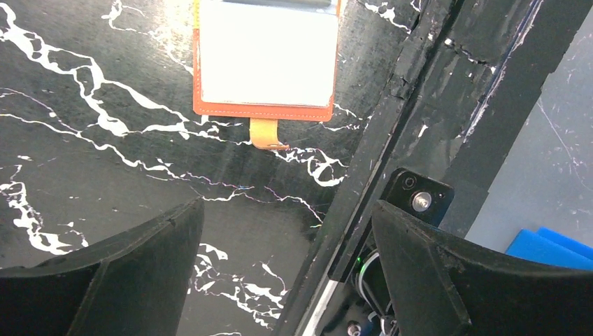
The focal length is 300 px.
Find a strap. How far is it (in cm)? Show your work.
Position in the image: (262, 126)
Opposite edges: (269, 119), (269, 149)
Size in the image = 149 − 119 = 30 px
True size ≈ 2.4 cm
Distance from the camera = focal length × true size / size in the image = 300 × 2.4 / 30 = 24.0 cm
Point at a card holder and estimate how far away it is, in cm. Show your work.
Position in the image: (266, 45)
Opposite edges: (194, 74), (335, 74)
Size in the image = 335 − 194 = 141 px
True size ≈ 10.2 cm
Distance from the camera = focal length × true size / size in the image = 300 × 10.2 / 141 = 21.7 cm
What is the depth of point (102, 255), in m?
0.079
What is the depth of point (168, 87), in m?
0.216
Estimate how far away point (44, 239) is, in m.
0.228
